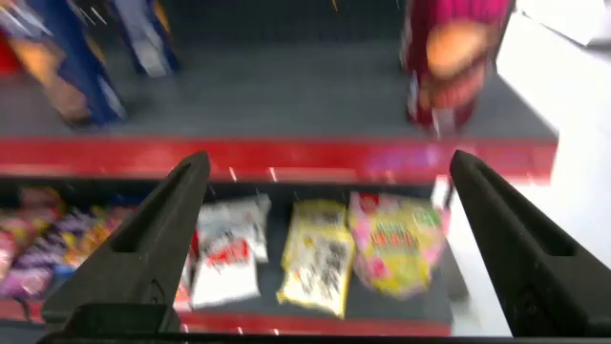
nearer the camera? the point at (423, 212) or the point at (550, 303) point at (550, 303)
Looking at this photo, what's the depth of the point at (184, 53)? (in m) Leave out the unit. 0.566
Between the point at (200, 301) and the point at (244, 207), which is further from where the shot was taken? point at (244, 207)
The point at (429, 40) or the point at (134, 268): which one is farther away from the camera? point at (429, 40)
